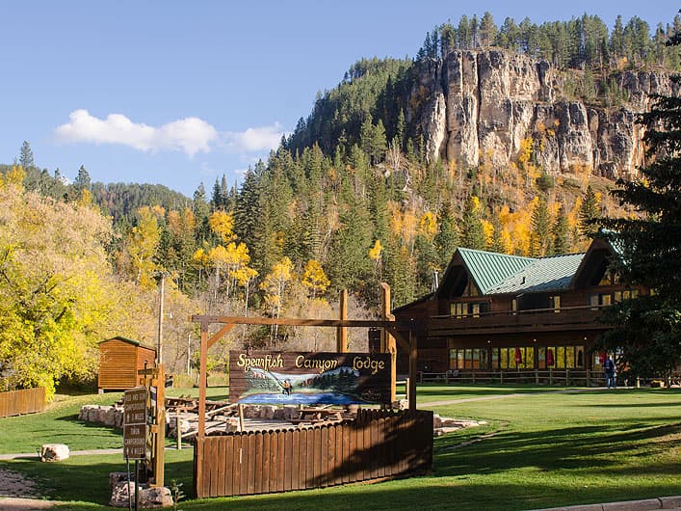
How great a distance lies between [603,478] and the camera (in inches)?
560

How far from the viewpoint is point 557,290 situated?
1996 inches

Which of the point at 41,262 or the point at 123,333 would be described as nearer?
the point at 41,262

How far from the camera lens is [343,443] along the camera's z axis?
631 inches

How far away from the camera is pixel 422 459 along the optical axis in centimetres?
1694

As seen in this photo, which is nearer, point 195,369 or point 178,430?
point 178,430

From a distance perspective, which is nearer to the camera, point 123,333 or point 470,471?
point 470,471

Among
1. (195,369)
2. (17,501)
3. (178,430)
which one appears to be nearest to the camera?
(17,501)

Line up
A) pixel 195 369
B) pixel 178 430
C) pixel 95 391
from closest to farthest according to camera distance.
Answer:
pixel 178 430
pixel 95 391
pixel 195 369

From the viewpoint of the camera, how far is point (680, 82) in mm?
18449

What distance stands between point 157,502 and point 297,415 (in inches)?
554

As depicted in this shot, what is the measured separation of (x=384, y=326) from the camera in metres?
17.5

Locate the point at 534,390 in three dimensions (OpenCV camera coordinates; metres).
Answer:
(9.63, 6.73, 38.11)

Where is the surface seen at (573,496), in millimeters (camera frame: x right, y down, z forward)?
(3897, 4017, 12804)

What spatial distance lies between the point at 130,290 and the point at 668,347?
144 ft

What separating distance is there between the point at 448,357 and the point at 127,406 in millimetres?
46154

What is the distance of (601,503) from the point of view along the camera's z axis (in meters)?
11.8

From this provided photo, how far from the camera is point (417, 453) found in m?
16.9

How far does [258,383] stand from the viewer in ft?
53.8

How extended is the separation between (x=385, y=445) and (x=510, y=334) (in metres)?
37.9

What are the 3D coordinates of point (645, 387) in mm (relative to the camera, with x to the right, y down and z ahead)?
(14911, 6420, 37379)

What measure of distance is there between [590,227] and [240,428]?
39.7 ft

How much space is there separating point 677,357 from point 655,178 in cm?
416
